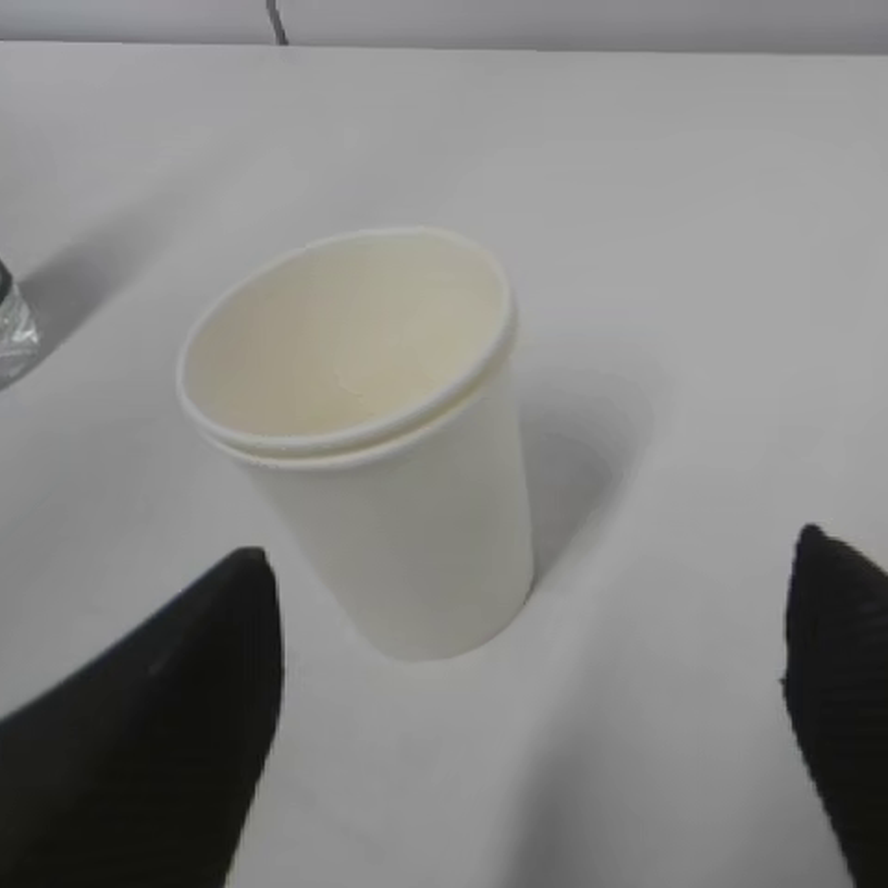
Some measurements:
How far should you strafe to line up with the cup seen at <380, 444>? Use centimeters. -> left by 2.7
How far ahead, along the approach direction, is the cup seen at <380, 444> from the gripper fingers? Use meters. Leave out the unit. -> 0.053
